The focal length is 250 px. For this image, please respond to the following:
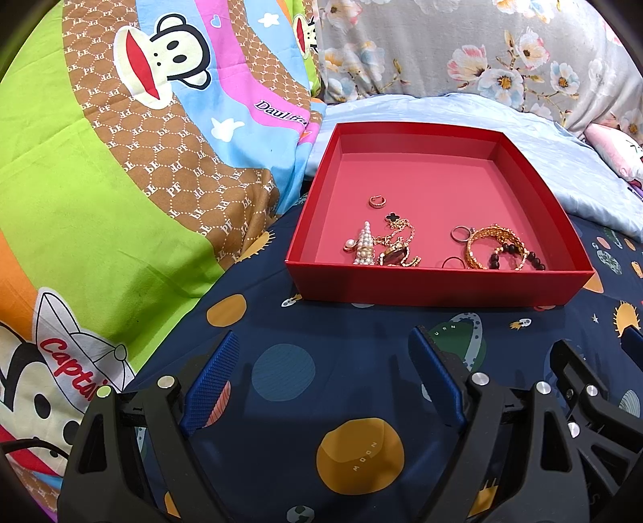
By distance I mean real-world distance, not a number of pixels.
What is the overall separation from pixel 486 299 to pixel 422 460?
0.372 feet

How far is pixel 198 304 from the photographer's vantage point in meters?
0.201

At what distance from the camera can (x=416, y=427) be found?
104 millimetres

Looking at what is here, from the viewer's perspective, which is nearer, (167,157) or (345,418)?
(345,418)

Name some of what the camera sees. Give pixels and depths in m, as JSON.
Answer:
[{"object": "red box", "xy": [438, 284], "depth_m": 0.141}]

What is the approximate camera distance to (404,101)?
29.59 inches

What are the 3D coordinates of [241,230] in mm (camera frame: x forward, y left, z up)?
(266, 90, 35)

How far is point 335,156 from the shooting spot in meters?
0.282

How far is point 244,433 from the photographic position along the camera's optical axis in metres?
0.112

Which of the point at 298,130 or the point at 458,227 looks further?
the point at 298,130

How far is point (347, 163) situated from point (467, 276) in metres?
0.233

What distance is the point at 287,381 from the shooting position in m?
0.138

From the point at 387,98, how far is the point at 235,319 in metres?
0.957

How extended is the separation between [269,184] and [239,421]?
9.74 inches

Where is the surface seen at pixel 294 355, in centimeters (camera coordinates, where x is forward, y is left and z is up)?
(15.2, 1.7, -6.1)

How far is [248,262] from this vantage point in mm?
236

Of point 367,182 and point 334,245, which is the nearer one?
point 334,245

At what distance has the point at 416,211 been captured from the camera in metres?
0.232
